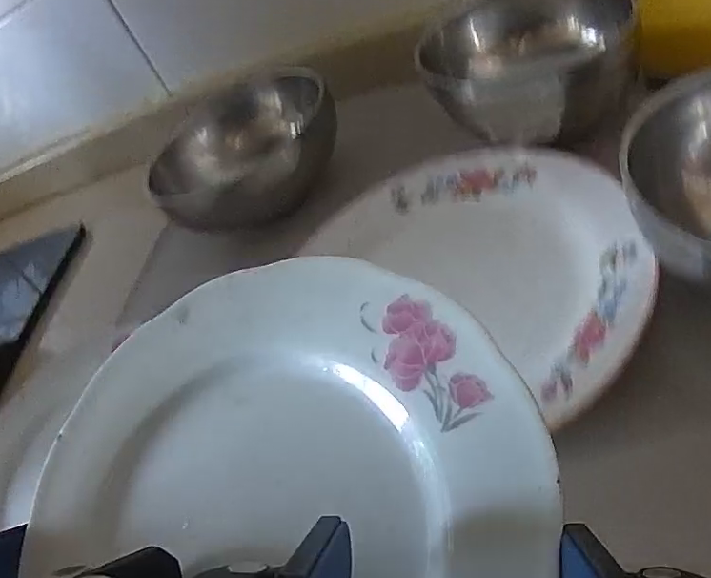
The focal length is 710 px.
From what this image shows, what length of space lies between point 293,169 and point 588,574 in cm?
29.4

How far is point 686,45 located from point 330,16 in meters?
0.23

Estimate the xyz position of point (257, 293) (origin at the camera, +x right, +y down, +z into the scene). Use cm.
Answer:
(-2.7, 0.1, 19.6)

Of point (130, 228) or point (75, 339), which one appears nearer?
point (75, 339)

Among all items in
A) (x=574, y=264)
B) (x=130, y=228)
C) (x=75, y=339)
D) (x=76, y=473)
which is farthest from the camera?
(x=130, y=228)

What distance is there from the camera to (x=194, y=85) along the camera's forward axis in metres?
0.52

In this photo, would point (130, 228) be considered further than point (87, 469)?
Yes

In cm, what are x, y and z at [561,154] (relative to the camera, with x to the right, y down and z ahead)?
(9.9, -6.7, 32.9)

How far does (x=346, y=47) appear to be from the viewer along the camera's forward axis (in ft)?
1.48

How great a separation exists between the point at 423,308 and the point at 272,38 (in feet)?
1.20

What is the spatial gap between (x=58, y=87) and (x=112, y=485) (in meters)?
0.46

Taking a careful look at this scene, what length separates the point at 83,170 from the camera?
0.59 meters

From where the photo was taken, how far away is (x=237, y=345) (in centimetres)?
19.4

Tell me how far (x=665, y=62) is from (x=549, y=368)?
0.648ft

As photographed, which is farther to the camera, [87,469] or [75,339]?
[75,339]

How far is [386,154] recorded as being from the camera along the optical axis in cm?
40.4

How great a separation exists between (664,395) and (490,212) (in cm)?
12.5

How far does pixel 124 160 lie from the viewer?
1.880 ft

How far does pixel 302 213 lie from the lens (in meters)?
0.40

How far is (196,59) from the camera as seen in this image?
503mm

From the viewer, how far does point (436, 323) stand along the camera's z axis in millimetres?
167

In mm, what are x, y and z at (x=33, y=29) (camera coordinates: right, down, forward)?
(-263, -213, 503)

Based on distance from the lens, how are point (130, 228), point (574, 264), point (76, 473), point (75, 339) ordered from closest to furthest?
point (76, 473) → point (574, 264) → point (75, 339) → point (130, 228)
